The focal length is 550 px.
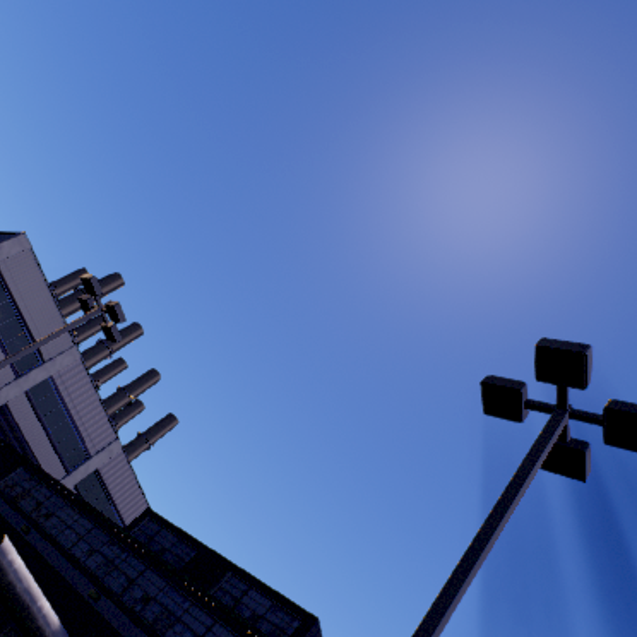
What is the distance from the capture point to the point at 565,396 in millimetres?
8835

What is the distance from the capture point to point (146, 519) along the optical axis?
85.0 feet

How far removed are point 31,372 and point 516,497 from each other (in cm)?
3265

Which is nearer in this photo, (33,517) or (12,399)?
(33,517)

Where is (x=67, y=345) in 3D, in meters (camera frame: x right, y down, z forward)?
(-16.88, 1.81, 34.61)

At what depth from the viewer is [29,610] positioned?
588 inches

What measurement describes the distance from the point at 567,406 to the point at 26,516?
23245 mm

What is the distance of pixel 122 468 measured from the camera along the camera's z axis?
39.2 meters

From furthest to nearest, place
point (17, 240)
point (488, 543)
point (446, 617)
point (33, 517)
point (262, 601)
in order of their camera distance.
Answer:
1. point (17, 240)
2. point (33, 517)
3. point (262, 601)
4. point (488, 543)
5. point (446, 617)

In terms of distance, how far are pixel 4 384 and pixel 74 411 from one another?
5.33m

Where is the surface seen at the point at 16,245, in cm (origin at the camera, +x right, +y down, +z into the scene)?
(-1838, -438, 3105)

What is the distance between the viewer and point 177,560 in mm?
23432

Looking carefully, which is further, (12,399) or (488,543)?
(12,399)

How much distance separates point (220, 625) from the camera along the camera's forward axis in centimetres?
1701

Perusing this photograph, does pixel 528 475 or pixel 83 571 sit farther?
pixel 83 571

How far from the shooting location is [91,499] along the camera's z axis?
37572 mm

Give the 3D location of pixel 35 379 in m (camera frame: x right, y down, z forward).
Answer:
(-18.26, 3.93, 32.89)

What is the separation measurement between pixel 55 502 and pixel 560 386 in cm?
2292

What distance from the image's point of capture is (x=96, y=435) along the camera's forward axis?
37152 mm

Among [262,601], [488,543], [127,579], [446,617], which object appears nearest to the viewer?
[446,617]

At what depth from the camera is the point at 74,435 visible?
3590cm

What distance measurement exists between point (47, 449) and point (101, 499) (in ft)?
21.0

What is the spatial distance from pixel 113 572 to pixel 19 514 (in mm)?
6865
